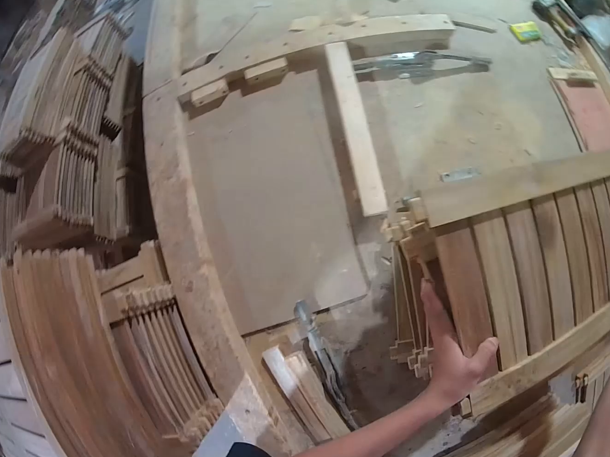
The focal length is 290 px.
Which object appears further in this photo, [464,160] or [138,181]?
[138,181]

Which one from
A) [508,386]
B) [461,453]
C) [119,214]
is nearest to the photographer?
[508,386]

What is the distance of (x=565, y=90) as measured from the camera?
517 mm

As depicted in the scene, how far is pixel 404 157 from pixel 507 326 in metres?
0.400

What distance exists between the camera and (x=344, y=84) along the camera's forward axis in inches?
21.14

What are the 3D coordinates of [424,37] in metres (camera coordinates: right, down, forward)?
(0.273, -0.500, 0.559)

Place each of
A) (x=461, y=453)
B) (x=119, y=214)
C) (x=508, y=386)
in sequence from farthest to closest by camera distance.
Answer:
(x=119, y=214) > (x=461, y=453) > (x=508, y=386)

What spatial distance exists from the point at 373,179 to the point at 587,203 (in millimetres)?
385

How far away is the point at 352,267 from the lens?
21.42 inches

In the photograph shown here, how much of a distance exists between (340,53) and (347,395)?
2.420 feet

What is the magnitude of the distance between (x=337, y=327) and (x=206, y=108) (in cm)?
55.8

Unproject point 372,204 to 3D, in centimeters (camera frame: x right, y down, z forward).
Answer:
(12.2, -4.4, 51.1)

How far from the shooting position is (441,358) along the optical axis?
0.956 feet

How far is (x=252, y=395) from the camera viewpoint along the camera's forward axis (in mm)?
498

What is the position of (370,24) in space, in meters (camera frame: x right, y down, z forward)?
(0.127, -0.500, 0.546)

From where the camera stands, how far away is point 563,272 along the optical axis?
0.877 ft

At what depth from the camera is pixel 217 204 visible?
0.578m

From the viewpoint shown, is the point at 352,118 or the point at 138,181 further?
the point at 138,181

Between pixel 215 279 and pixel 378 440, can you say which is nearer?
pixel 378 440

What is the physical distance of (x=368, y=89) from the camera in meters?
0.578

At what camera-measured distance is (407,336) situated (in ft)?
1.664

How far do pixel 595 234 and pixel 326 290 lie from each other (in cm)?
50.3

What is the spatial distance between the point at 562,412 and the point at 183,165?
1048 mm
